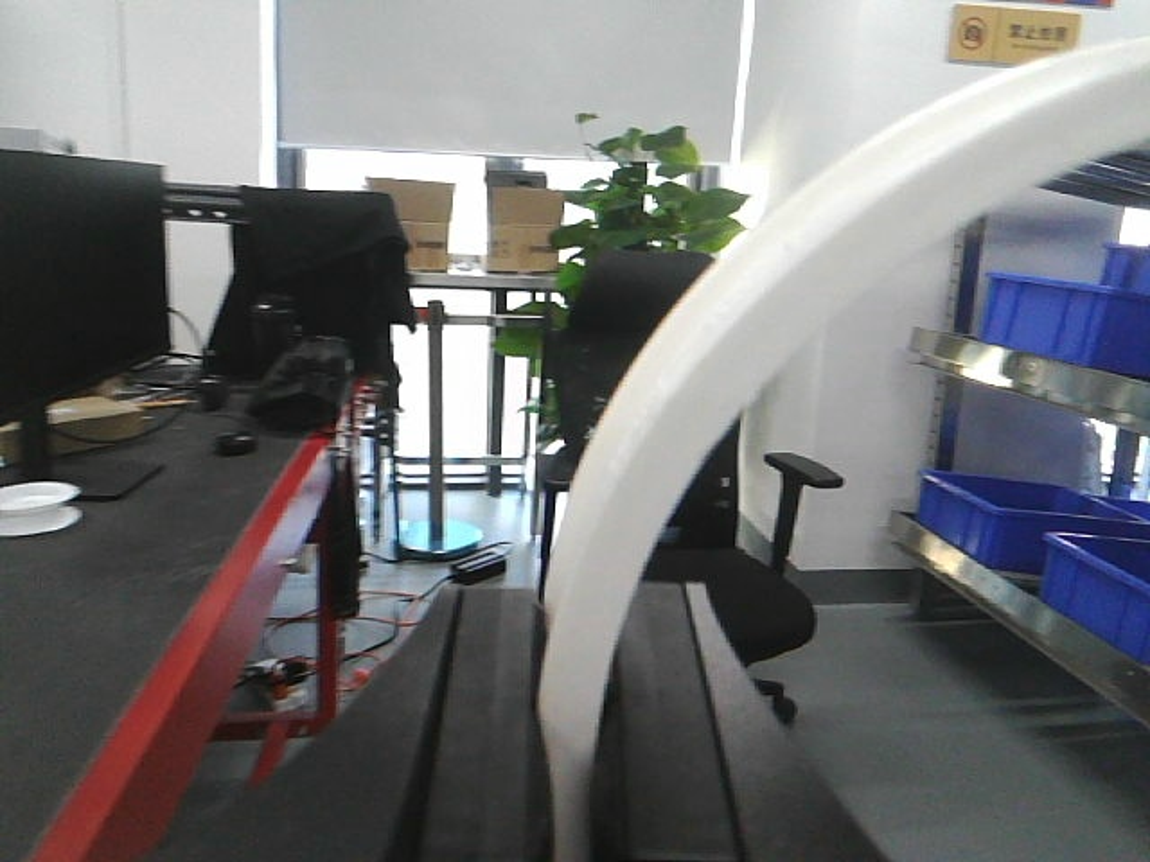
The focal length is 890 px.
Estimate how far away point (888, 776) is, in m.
1.837
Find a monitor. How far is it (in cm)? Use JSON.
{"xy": [81, 219], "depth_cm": 111.7}
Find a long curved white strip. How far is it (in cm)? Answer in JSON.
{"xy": [1039, 117], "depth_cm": 7.7}
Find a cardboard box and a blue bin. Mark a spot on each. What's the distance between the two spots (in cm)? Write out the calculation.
Cardboard box: pixel (525, 214), depth: about 274.6 cm
Blue bin: pixel (1096, 579), depth: about 177.9 cm
Gap in the image plane: about 148.8 cm
Depth gap = 274.6 - 177.9 = 96.7 cm
Distance = sqrt(gap in the image plane^2 + depth gap^2) = sqrt(148.8^2 + 96.7^2) = 177.5 cm
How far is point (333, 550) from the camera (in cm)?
159.6
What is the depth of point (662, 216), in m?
2.562
